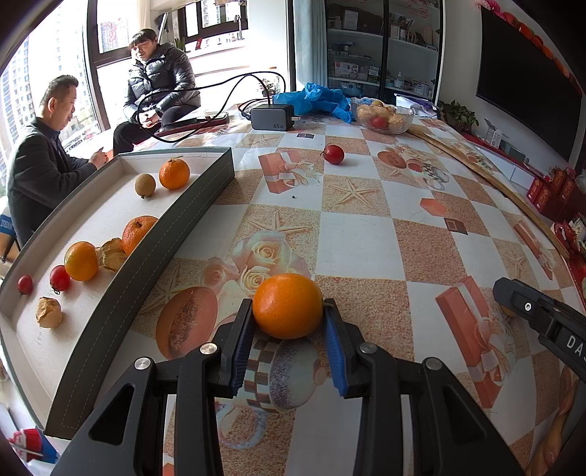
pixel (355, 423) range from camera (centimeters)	8.3
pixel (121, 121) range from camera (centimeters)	100.1
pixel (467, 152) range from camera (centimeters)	31.7
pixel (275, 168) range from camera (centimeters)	23.9
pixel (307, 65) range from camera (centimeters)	108.4
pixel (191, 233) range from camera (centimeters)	17.5
